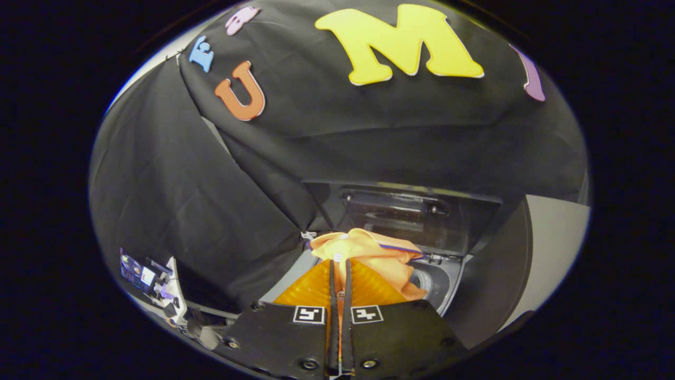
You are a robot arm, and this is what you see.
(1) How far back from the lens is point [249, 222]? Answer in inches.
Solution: 39.3in
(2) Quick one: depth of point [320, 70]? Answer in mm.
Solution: 372mm
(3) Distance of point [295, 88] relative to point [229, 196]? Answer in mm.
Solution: 800mm
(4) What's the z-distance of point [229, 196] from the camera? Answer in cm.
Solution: 87.0cm
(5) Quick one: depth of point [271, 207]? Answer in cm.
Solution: 104.9cm
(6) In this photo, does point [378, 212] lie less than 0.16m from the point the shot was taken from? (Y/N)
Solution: N
